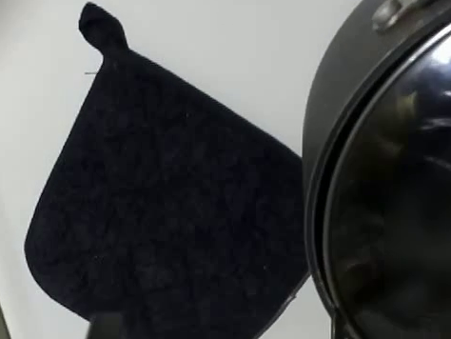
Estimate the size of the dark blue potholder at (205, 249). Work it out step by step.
Actual span ~ 16.1 cm
Edge pixels: (65, 144), (284, 309)
Span in pixels = sqrt((284 - 65)**2 + (309 - 144)**2) = 274 px
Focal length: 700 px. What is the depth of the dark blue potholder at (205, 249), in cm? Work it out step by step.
Distance from the camera = focal length * actual span / span in pixels = 700 * 16.1 / 274 = 41.1 cm
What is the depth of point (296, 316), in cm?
43.4
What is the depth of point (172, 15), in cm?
34.8
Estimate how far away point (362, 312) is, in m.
0.285
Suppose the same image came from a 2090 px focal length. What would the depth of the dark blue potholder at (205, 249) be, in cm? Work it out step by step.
Distance from the camera = focal length * actual span / span in pixels = 2090 * 16.1 / 274 = 122.8 cm
